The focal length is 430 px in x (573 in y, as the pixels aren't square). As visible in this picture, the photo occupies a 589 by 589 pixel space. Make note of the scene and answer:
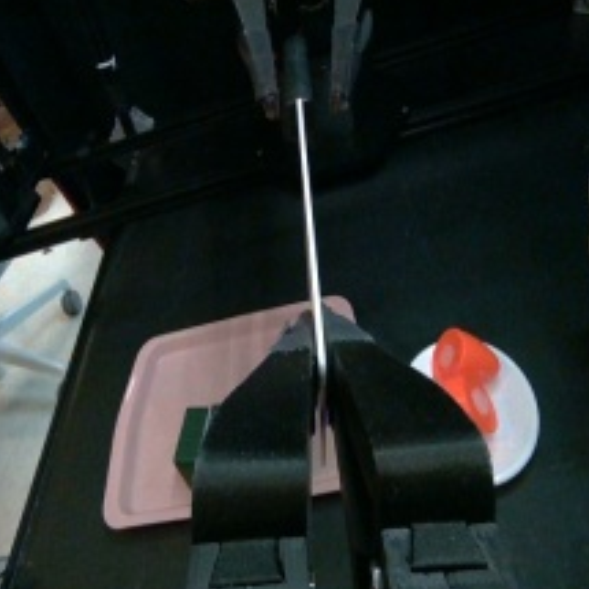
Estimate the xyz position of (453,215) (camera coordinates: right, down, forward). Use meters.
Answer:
(0.164, -0.062, 0.441)

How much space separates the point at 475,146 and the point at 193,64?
0.444 metres

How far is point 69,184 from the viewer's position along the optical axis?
817 millimetres

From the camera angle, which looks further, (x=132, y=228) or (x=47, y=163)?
(x=47, y=163)

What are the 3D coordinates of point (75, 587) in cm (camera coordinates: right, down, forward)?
(-16.7, 16.8, 33.2)

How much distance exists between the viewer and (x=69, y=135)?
77.6 cm

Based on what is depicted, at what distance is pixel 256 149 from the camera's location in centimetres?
63.0

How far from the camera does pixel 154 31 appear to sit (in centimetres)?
65.9

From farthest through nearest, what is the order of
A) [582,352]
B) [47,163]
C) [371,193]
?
[47,163] → [371,193] → [582,352]

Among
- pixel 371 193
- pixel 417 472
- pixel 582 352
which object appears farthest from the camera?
pixel 371 193

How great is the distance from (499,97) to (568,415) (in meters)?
0.319

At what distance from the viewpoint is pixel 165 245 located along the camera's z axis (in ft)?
1.850

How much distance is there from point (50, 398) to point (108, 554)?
61.27 inches

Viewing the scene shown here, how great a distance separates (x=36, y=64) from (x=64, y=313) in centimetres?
149.3

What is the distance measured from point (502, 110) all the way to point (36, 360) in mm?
1768

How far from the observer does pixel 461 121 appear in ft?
1.685

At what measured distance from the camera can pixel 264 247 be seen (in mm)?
512

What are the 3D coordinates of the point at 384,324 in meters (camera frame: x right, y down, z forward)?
(0.082, 0.020, 0.389)

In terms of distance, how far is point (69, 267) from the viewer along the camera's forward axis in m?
2.184

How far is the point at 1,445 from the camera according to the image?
62.44 inches

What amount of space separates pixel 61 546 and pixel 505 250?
431 mm

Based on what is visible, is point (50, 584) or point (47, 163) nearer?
point (50, 584)
